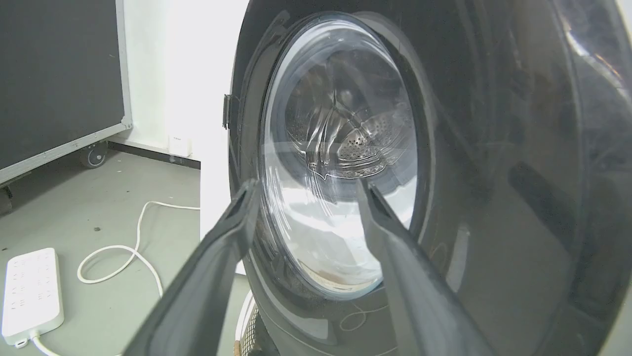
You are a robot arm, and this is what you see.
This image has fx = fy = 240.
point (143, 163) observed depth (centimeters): 112
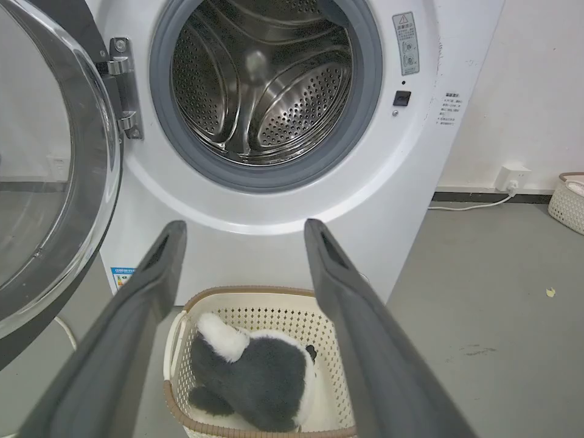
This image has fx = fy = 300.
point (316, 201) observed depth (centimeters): 54
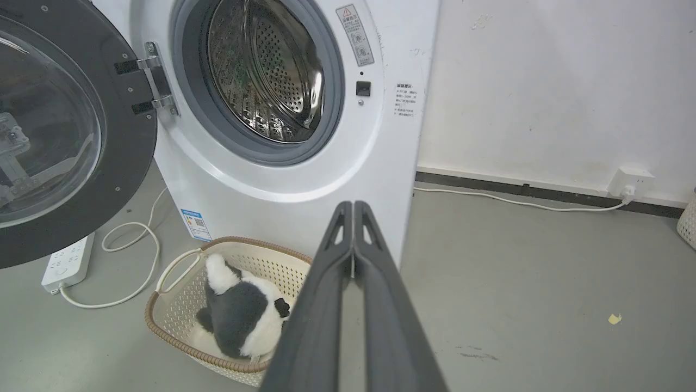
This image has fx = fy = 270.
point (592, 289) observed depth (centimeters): 65
